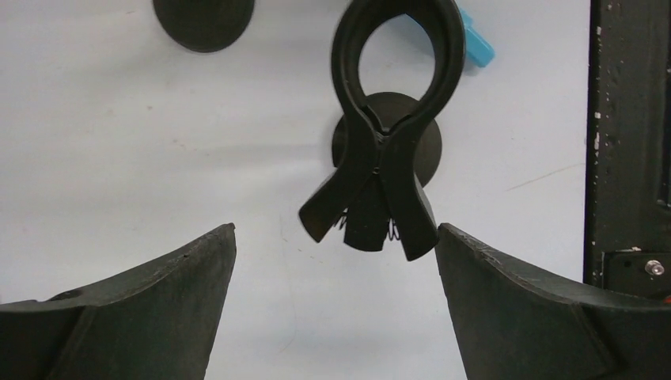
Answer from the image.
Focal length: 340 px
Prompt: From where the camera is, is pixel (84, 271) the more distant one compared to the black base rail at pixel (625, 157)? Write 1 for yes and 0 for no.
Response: 1

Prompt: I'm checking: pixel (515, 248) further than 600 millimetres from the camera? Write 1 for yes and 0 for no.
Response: 0

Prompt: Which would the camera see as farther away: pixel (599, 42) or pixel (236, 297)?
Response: Pixel (236, 297).

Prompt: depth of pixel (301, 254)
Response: About 377 millimetres.

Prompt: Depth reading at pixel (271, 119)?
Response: About 364 millimetres.

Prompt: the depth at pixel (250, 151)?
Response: About 371 millimetres.

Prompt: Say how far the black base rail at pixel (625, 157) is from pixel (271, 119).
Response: About 347 millimetres.

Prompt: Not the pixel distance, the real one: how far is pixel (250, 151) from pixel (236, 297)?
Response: About 169 millimetres.

